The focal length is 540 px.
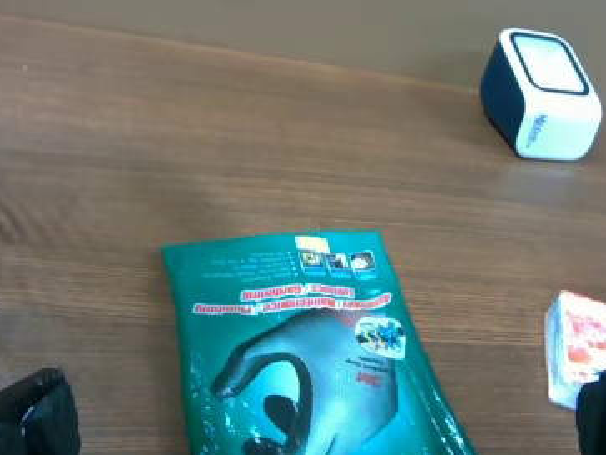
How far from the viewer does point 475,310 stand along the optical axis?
346 millimetres

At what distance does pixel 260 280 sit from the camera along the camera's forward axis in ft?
1.019

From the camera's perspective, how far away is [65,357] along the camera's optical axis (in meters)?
0.276

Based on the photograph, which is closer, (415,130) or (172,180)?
(172,180)

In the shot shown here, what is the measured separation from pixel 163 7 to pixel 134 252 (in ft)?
1.102

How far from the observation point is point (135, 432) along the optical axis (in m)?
0.252

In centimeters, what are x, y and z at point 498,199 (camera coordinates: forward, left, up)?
(45.5, -16.9, 2.4)

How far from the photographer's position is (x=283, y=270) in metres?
0.320

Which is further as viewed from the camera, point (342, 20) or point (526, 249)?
point (342, 20)

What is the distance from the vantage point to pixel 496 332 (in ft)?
1.093

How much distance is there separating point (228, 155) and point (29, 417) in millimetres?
360

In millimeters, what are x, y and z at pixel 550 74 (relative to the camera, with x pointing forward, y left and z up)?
(510, -243, 151)

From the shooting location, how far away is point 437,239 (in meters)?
0.397

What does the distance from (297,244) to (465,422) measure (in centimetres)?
14.0

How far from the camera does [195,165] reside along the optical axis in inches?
16.44

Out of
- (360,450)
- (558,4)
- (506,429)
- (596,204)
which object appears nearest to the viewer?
(360,450)

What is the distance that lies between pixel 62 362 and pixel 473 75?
1.746 feet

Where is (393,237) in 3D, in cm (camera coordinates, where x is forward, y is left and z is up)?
(39.0, -6.6, -0.7)

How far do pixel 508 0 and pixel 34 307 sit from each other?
54.0 centimetres

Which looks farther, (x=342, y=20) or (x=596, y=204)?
(x=342, y=20)

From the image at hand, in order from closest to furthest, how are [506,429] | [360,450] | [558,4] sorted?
[360,450] < [506,429] < [558,4]

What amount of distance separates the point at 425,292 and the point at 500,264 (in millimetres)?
75

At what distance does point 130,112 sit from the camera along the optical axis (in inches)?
18.15
